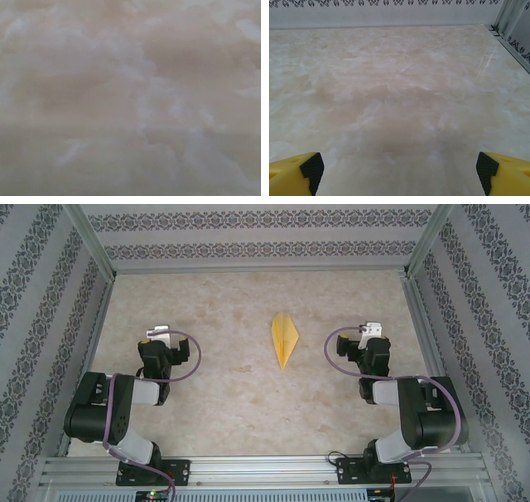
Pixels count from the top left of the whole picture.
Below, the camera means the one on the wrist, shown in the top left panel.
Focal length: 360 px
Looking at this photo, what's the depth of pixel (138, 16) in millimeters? approx. 238 mm
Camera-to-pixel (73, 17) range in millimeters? approx. 239 mm
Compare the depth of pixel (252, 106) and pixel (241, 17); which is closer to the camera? pixel (252, 106)
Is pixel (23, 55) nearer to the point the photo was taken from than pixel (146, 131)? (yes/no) no
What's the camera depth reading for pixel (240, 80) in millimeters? approx. 204 mm
